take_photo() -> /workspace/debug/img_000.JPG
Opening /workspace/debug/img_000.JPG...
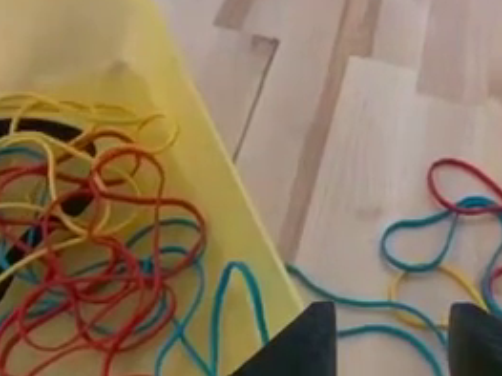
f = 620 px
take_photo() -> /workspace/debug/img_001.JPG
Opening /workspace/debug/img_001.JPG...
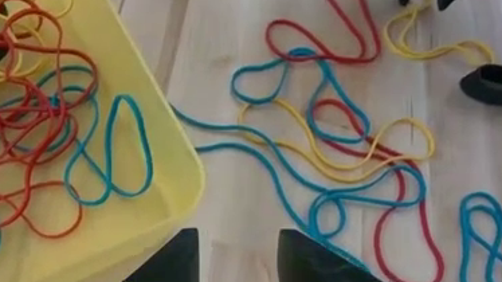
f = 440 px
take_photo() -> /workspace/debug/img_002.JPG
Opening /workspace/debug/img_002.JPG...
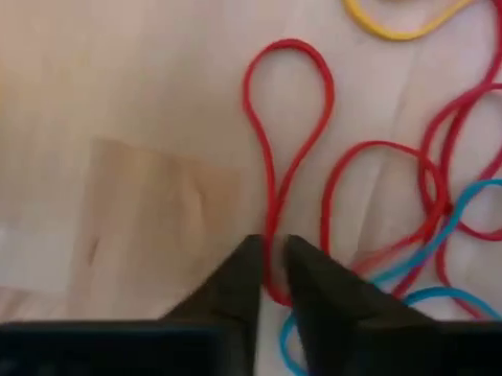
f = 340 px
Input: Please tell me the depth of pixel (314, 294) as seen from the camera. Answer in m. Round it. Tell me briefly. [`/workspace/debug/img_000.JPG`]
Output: 0.29 meters, roughly.
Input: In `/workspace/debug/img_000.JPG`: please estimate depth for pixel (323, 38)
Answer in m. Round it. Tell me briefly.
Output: I'd estimate 0.39 meters.
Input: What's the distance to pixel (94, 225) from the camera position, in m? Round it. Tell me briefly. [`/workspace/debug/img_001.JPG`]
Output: Around 0.23 meters.
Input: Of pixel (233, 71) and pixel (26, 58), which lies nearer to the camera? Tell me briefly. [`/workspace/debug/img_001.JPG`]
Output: Closer: pixel (26, 58)
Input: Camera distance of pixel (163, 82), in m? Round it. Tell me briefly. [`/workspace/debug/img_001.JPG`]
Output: About 0.28 meters from the camera.
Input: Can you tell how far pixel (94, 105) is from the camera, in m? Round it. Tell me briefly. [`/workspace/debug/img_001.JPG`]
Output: Somewhere near 0.26 meters.
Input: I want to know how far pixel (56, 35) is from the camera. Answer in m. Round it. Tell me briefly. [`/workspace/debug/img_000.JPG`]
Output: It's 0.36 meters away.
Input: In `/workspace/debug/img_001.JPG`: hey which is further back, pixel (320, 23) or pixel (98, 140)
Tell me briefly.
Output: Looks like pixel (320, 23).
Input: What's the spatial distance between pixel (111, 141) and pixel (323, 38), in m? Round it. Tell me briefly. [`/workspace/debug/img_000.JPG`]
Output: Roughly 0.15 meters.
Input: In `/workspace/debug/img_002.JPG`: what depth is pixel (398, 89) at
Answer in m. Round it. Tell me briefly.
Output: Roughly 0.09 meters from the viewpoint.
